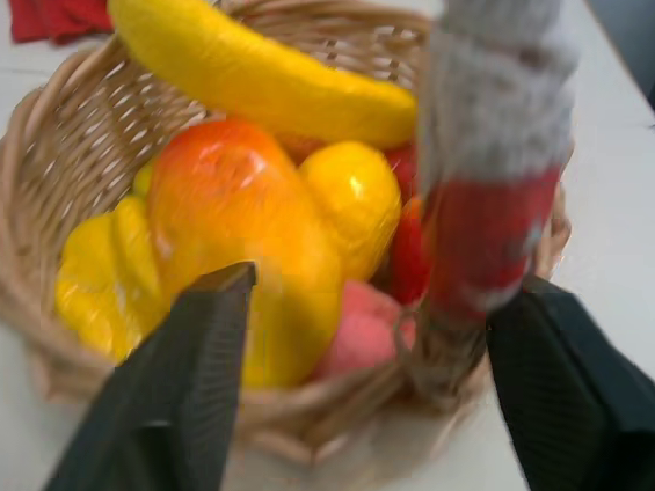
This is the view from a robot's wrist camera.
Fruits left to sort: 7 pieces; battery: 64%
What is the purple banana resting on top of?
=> The banana is yellow, not purple.
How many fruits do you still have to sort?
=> 7 pieces
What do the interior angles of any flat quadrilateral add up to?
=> They add up to 360 degrees.
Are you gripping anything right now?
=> A wrapped handle is between your fingers, but I can't tell whether they're touching it.
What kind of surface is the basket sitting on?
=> A plain, whitish surface
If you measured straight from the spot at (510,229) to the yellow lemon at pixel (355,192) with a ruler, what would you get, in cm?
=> 12.0 centimetres
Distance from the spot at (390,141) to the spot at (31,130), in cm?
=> 15.1 centimetres
